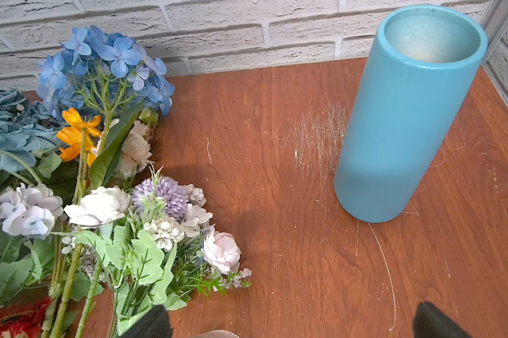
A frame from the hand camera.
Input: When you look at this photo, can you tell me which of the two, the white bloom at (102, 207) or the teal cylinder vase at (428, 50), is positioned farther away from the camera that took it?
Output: white bloom
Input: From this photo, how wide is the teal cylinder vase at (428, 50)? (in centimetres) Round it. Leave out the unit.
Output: 8
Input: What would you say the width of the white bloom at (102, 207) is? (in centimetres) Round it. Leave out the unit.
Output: 3
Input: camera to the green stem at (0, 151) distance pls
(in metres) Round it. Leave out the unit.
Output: 0.34
